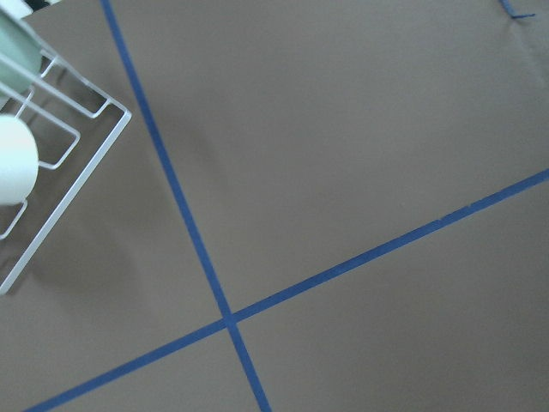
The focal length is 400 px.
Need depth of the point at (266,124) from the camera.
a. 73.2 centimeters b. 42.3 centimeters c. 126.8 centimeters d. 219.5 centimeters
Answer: b
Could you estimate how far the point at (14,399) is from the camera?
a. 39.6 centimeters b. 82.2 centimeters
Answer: a
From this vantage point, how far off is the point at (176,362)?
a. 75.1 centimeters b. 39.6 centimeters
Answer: b
